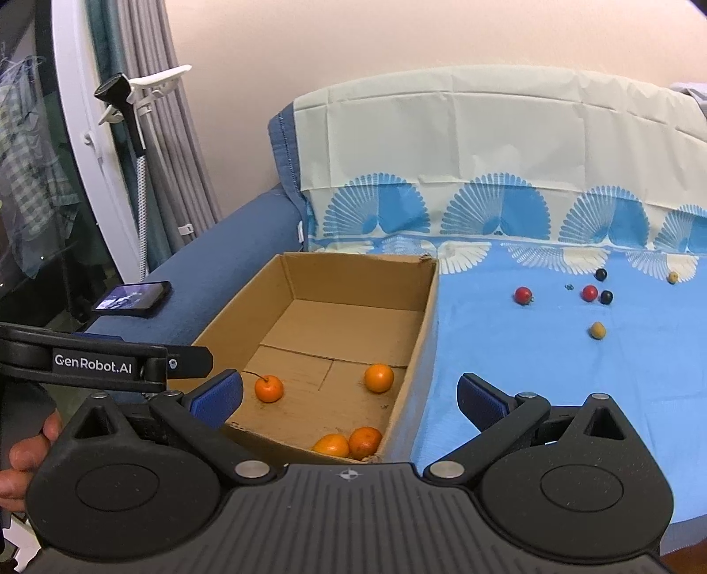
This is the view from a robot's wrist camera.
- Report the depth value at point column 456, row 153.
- 67.8 centimetres
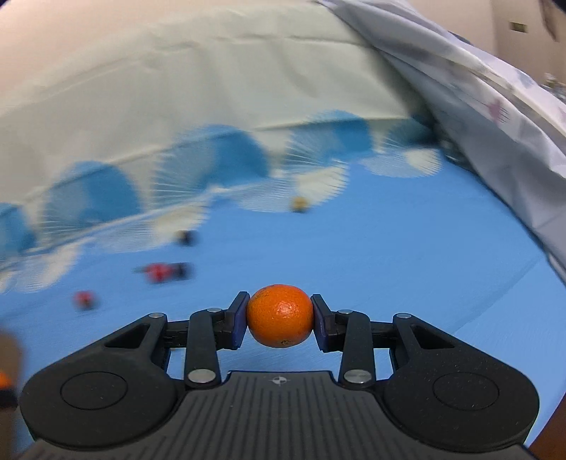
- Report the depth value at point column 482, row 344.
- 20.7 centimetres
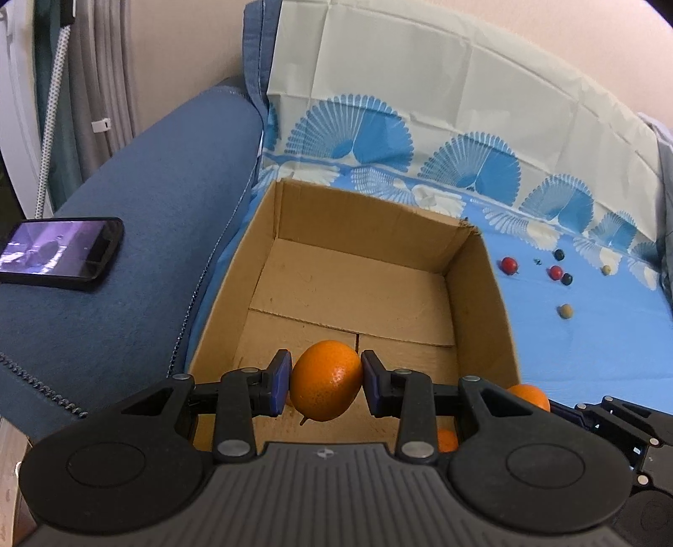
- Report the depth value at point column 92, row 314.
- 19.5 centimetres
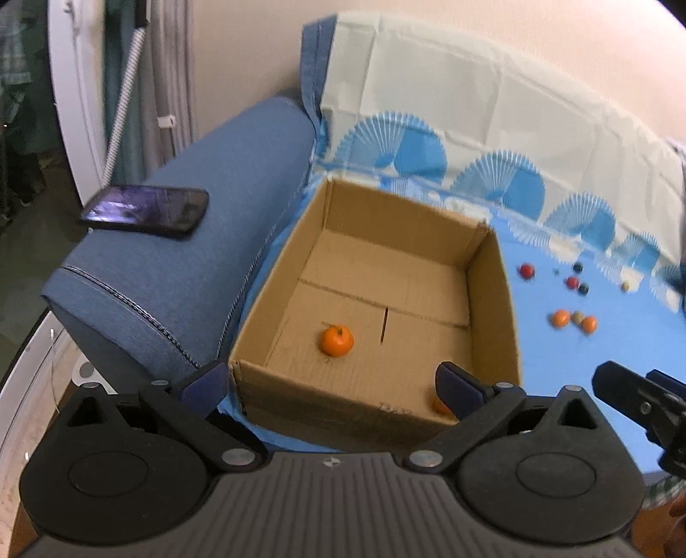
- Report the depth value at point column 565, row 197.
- 66.9 centimetres
